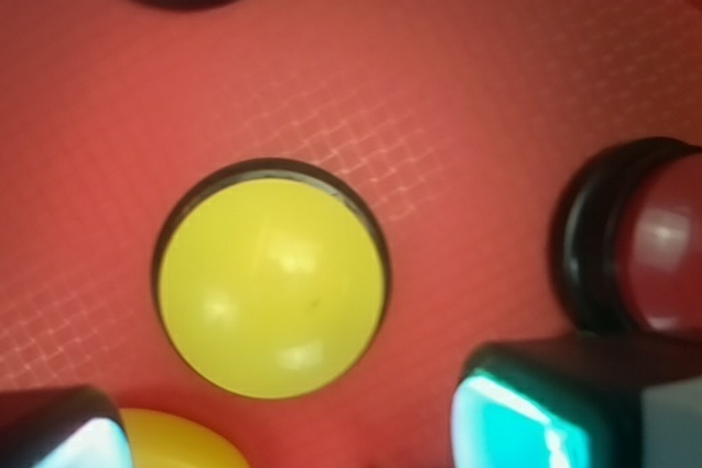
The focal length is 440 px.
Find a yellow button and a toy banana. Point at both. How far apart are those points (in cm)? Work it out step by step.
Yellow button: pixel (271, 274), depth ≈ 13.4 cm
Toy banana: pixel (185, 459), depth ≈ 15.4 cm
Gap across the image ≈ 7.4 cm
Depth gap = 15.4 − 13.4 = 2.0 cm
Total distance = √(gap across the image² + depth gap²) = √(7.4² + 2.0²) = 7.7 cm
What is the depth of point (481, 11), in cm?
16.5
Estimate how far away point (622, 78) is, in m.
0.170
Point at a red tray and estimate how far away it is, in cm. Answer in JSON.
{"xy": [444, 66], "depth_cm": 16.7}
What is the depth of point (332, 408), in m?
0.177
